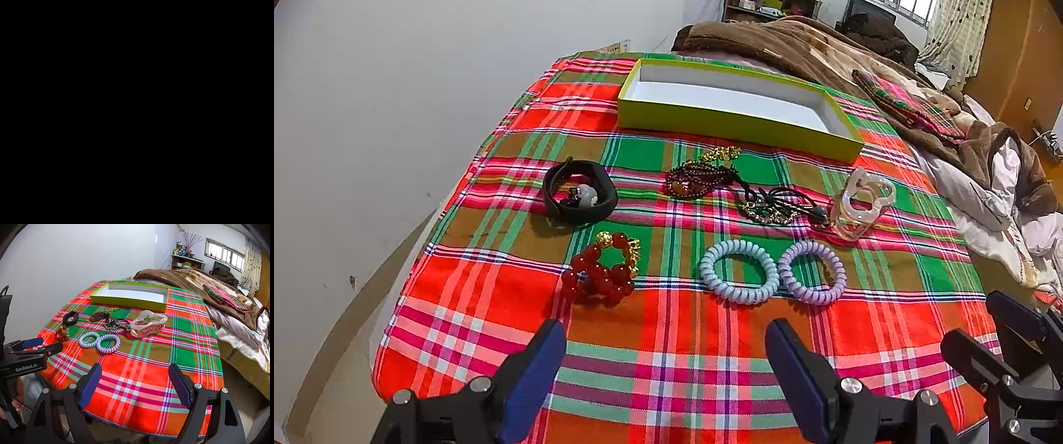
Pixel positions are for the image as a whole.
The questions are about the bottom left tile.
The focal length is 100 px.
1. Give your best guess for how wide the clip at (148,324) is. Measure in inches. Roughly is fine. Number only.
2
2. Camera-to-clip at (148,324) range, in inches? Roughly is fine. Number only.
9
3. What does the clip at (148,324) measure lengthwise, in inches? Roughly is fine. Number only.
3
